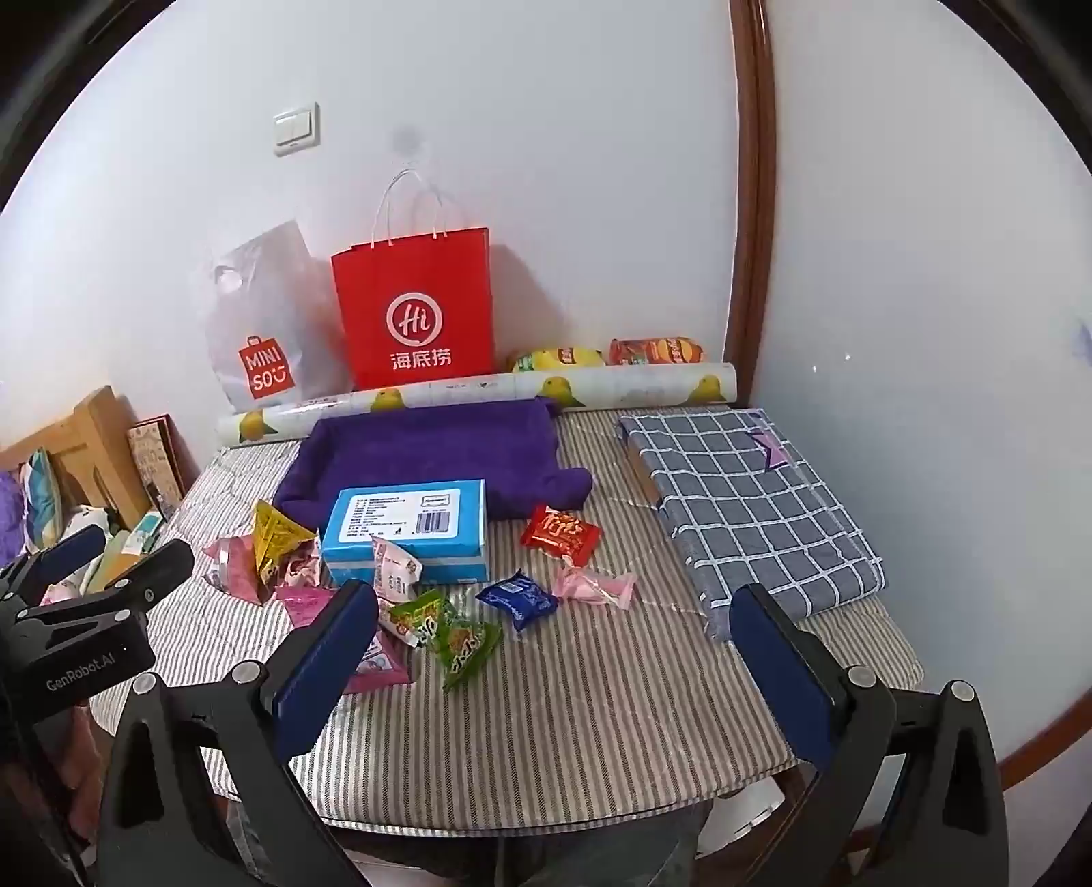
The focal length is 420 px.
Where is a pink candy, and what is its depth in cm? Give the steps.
Pixel: (574, 583)
Opposite edges: (553, 580), (633, 592)
Apparent size = √((633 - 553)² + (592 - 580)²) = 81 px
Real size ≈ 7.4 cm
Depth = focal length × real size / apparent size = 420 × 7.4 / 81 = 38.4 cm
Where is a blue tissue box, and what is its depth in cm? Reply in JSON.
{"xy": [437, 522], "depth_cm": 36.5}
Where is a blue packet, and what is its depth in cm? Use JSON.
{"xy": [517, 595], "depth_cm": 35.4}
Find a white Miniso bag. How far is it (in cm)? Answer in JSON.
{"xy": [267, 306], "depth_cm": 47.4}
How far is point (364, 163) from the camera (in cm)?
50.4
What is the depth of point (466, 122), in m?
0.496
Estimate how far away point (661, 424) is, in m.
0.550
